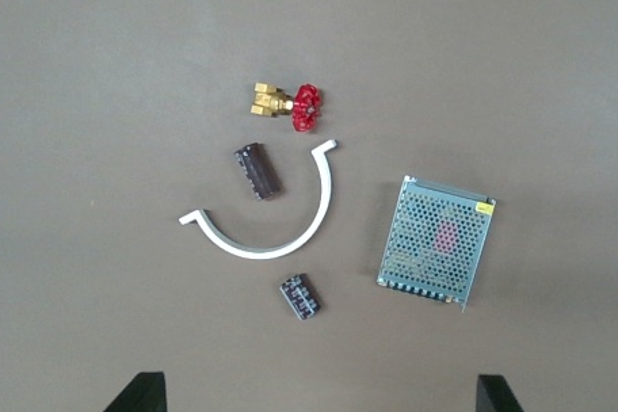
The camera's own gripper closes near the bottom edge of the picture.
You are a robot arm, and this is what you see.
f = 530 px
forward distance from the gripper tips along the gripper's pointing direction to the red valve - 40.4 centimeters
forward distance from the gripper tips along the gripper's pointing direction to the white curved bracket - 43.4 centimeters
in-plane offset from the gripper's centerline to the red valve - 4.1 centimeters to the left; 13.4 centimeters up
